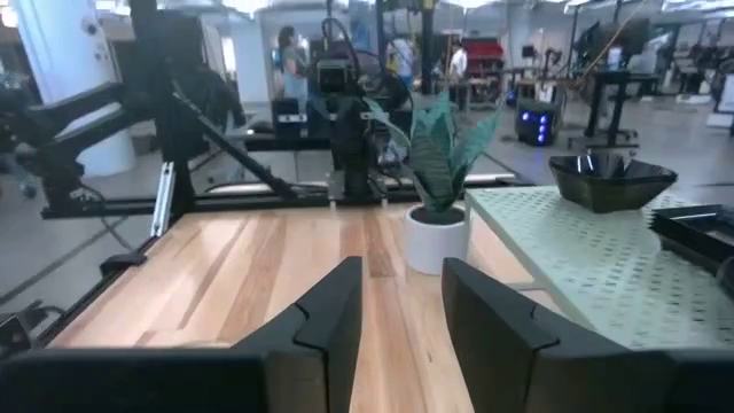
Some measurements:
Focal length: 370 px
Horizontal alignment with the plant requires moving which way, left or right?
right
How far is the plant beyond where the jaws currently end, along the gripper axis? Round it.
~35 cm
